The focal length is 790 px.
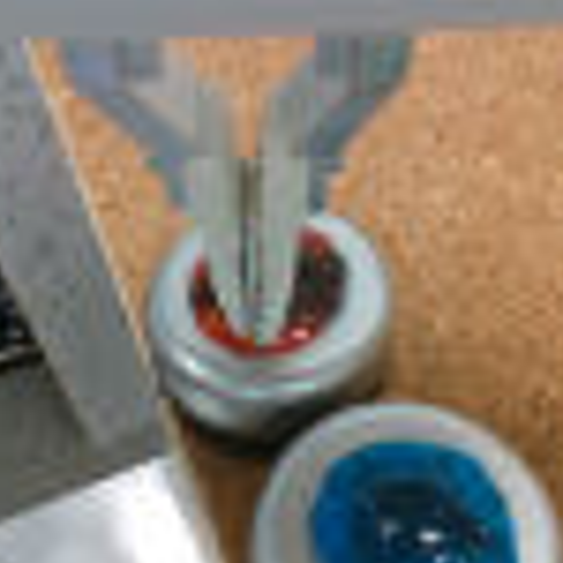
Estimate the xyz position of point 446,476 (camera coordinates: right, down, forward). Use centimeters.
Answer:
(3.6, 4.2, 17.0)

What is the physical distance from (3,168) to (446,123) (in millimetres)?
974

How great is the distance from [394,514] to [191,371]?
68mm

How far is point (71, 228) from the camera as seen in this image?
1.28m

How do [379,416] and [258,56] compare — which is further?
[258,56]

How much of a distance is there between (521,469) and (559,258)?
0.11 meters

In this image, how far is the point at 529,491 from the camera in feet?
0.57

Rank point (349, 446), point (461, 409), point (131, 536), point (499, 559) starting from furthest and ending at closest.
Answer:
point (131, 536) → point (461, 409) → point (349, 446) → point (499, 559)

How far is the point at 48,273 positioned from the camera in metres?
1.32

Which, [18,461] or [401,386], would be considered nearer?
[401,386]

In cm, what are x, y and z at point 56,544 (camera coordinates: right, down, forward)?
(-18.7, 21.9, 65.9)

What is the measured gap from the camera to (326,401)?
0.673ft

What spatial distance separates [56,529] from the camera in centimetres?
66.7

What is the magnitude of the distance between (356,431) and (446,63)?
196 millimetres

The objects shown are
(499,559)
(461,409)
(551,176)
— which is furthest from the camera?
(551,176)

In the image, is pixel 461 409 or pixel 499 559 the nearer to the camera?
pixel 499 559

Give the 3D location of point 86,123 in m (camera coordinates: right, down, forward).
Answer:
(-0.079, -0.064, 0.321)

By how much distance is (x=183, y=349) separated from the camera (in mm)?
207

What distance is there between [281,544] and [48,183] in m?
1.11

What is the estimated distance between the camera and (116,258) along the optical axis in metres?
0.28

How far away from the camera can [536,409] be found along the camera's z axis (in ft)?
0.76

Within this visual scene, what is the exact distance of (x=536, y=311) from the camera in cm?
25.2

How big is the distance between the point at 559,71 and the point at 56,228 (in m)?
1.06
